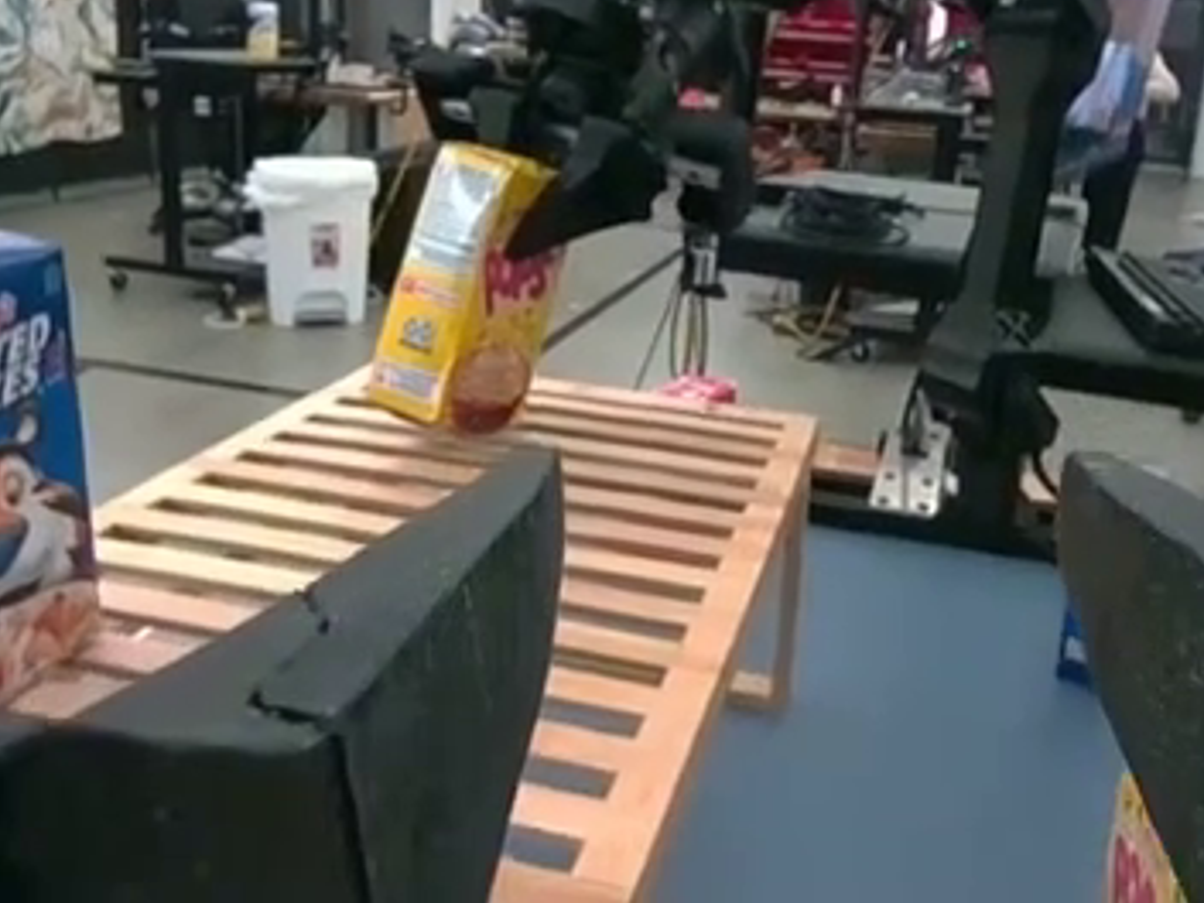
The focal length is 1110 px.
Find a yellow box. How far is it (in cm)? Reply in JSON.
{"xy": [473, 295], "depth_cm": 49.1}
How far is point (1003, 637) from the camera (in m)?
0.705
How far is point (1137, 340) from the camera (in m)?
1.229
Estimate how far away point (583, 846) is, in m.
0.269
